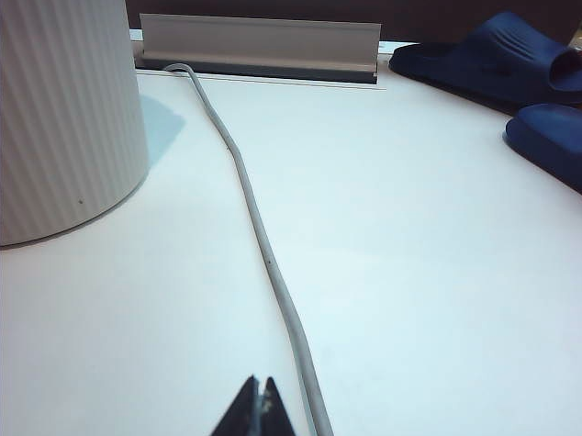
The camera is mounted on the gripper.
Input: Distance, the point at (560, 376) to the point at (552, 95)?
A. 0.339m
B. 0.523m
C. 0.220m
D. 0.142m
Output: A. 0.339m
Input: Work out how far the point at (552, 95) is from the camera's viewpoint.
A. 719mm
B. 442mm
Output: B. 442mm
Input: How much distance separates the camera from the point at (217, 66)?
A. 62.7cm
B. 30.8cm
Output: A. 62.7cm
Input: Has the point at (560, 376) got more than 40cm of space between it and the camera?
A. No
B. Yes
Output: A. No
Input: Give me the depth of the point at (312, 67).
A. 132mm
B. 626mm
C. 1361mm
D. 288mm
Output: B. 626mm
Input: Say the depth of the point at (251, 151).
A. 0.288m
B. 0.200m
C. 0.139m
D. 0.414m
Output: D. 0.414m
